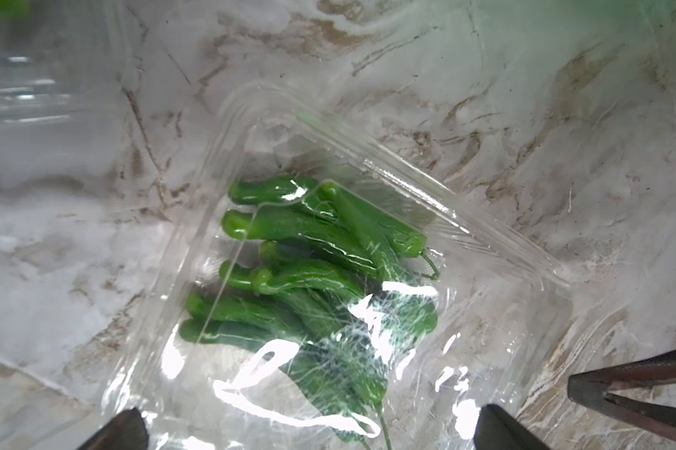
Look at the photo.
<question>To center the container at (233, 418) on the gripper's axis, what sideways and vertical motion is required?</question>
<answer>47 millimeters left, then 93 millimeters down.</answer>
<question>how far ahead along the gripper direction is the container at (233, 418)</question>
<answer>68 millimeters.</answer>
